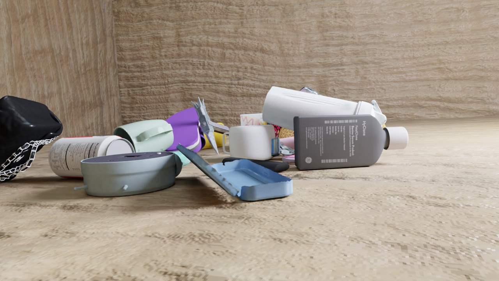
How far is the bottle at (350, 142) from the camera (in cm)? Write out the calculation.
Opposite edges: (294, 143), (408, 140)
Physical size parallel to the image plane ≈ 18.2 cm
Size in pixels = √((408 - 294)² + (143 - 140)²) = 114 px
Focal length ≈ 360 px
Distance from the camera = focal length × physical size / size in pixels = 360 × 18.2 / 114 = 57.5 cm
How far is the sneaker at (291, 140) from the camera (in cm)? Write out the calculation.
Opposite edges: (279, 140), (385, 127)
Physical size parallel to the image plane ≈ 24.9 cm
Size in pixels = √((385 - 279)² + (140 - 127)²) = 107 px
Distance from the camera = focal length × physical size / size in pixels = 360 × 24.9 / 107 = 83.8 cm
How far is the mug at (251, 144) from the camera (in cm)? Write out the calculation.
Opposite edges: (222, 137), (274, 137)
Physical size parallel to the image plane ≈ 10.6 cm
Size in pixels = 274 - 222 = 52 px
Distance from the camera = focal length × physical size / size in pixels = 360 × 10.6 / 52 = 73.4 cm
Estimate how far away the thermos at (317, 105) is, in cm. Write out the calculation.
Opposite edges: (263, 105), (385, 122)
Physical size parallel to the image plane ≈ 23.3 cm
Size in pixels = √((385 - 263)² + (122 - 105)²) = 123 px
Distance from the camera = focal length × physical size / size in pixels = 360 × 23.3 / 123 = 68.2 cm
